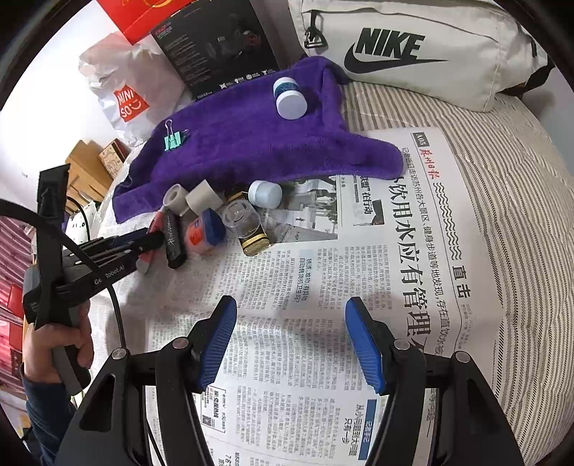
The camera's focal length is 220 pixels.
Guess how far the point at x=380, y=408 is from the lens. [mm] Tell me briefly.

In this image, the depth of the point at x=380, y=408 is roughly 100 millimetres.

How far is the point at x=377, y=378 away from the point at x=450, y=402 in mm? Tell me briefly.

The distance of the point at x=377, y=378 from the point at x=450, y=402 is about 30 millimetres.

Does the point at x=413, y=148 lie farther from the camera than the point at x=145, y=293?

no

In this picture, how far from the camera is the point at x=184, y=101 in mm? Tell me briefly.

Looking through the camera, the point at x=184, y=101 is about 389 millimetres away.

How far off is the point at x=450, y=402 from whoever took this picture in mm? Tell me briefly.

The estimated depth of the point at x=450, y=402 from the camera is 45 millimetres.

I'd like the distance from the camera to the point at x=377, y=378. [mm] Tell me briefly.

The camera is separated from the point at x=377, y=378 by 63 millimetres.

